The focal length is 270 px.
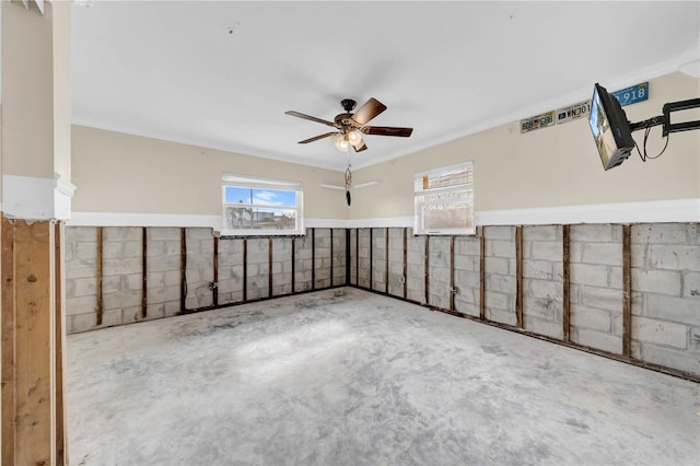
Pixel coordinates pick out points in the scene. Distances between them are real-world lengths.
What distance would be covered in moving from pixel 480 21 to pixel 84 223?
4970 mm

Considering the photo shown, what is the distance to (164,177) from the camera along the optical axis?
164 inches

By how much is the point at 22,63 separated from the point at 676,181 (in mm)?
4481

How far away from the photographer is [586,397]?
212cm

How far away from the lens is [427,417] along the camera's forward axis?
191 centimetres

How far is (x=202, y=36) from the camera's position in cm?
209

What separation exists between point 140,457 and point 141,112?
360cm

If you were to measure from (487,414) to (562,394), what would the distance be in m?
0.76

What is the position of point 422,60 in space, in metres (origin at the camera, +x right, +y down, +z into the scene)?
(0.64, -1.51, 2.38)

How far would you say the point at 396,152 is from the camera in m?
5.08

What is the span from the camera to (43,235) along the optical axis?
1.17 metres

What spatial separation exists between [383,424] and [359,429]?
0.55 feet

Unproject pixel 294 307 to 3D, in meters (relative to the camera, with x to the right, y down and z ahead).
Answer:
(-0.93, 1.27, 4.57)

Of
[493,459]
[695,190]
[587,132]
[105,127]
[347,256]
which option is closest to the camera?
[493,459]

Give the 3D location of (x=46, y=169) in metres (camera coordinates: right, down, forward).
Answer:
(-1.30, -0.27, 1.16)

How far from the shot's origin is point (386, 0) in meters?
1.75

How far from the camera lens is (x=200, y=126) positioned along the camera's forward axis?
3.82 meters

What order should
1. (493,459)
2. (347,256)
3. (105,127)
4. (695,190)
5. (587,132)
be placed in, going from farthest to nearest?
(347,256) → (105,127) → (587,132) → (695,190) → (493,459)

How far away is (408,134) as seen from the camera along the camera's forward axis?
3033 mm

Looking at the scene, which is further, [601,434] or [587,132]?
[587,132]

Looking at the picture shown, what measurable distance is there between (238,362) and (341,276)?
363cm

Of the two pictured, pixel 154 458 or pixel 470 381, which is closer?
pixel 154 458

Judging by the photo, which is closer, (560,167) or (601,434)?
(601,434)
